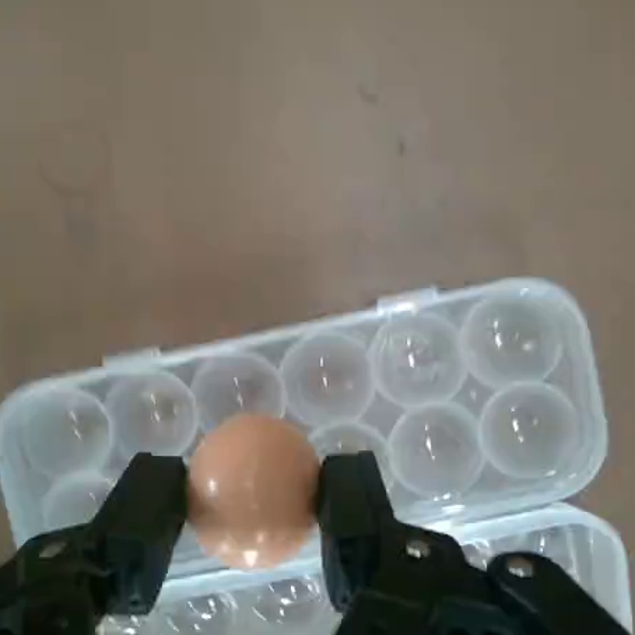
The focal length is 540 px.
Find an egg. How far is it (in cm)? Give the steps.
Position in the image: (255, 466)
Opposite edges: (253, 414), (253, 568)
Span in the image = 568 - 414 = 154 px
Actual span: about 3.6 cm
Depth = focal length * actual span / span in the image = 540 * 3.6 / 154 = 12.6 cm
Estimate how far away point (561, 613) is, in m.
0.080
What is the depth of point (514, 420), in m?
0.284
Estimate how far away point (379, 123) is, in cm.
30.1
